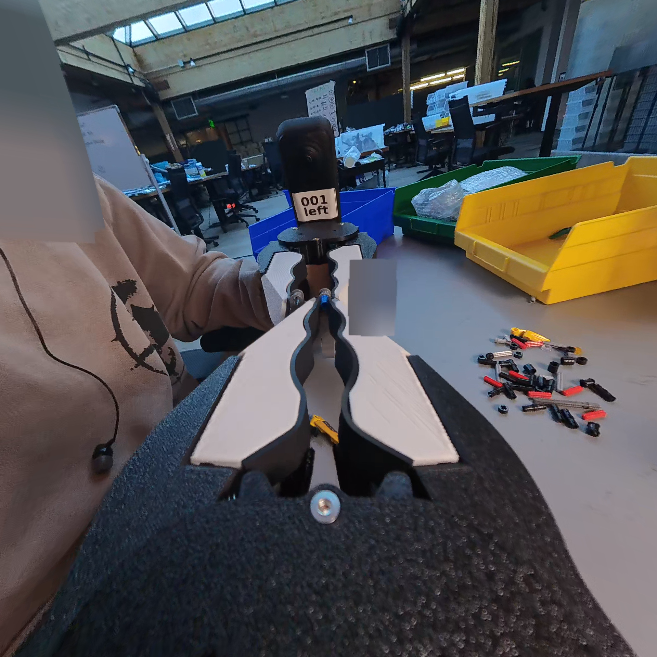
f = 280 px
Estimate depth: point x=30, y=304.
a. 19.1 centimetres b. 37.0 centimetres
a
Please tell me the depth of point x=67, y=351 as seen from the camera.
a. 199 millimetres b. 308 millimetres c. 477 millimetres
a
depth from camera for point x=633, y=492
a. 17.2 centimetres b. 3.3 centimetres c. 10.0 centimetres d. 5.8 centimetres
a
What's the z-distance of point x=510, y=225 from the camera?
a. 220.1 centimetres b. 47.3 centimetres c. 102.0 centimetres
b
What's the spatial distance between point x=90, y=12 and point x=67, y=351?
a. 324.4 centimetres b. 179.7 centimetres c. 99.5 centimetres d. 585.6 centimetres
d
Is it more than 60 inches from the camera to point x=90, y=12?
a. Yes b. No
a
